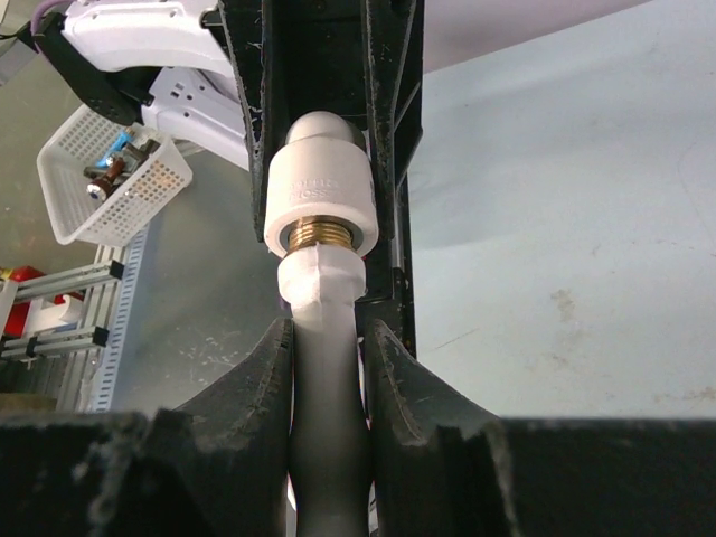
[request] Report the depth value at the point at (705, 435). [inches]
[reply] 1.3 inches
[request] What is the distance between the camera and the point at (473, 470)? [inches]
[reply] 1.6 inches
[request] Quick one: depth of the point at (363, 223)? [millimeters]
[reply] 153 millimeters
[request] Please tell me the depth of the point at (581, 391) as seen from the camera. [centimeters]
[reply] 48.3 centimeters
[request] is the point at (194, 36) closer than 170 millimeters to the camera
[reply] no
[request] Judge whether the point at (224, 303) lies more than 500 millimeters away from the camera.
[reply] yes
